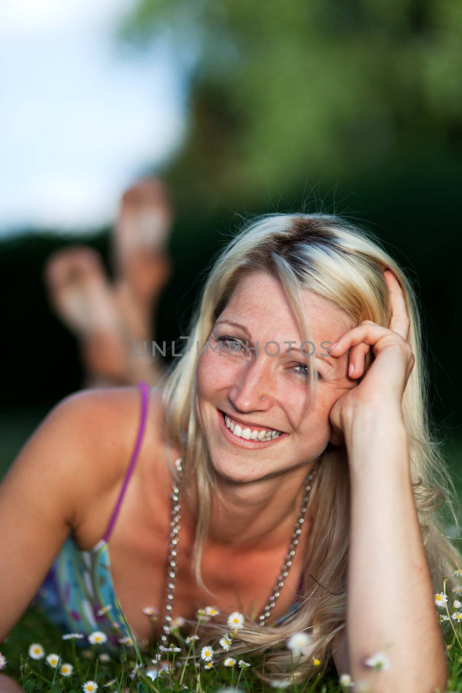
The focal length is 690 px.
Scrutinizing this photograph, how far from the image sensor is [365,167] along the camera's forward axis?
13.7 m

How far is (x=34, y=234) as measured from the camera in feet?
38.5

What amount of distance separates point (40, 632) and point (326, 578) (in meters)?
1.40

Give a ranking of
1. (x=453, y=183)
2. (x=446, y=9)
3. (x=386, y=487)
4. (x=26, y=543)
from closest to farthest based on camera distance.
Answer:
1. (x=386, y=487)
2. (x=26, y=543)
3. (x=453, y=183)
4. (x=446, y=9)

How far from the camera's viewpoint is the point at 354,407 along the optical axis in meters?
2.17

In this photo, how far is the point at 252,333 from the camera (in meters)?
2.22

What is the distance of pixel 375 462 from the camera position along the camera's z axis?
2008 mm

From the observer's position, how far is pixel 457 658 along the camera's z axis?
1.98 metres

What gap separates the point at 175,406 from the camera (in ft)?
8.70

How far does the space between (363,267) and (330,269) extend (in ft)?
0.46

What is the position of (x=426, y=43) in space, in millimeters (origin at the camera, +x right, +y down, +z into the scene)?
(4112, -6386, 14586)

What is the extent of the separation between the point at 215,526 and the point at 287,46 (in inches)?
596

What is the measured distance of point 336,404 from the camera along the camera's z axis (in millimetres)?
2273

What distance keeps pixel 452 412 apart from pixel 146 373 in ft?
10.2

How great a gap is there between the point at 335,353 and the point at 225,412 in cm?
41

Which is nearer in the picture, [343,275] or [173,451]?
[343,275]

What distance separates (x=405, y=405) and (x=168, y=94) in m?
19.2

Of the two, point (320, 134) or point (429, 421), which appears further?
point (320, 134)

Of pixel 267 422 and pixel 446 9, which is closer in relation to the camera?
pixel 267 422

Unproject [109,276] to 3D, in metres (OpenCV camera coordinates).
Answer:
(-1.99, -1.13, 11.31)

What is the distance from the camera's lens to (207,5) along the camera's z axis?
17.6 metres

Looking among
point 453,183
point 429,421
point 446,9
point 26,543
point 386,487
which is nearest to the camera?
point 386,487

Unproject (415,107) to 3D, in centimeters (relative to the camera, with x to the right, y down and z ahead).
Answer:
(394, -510, 1480)
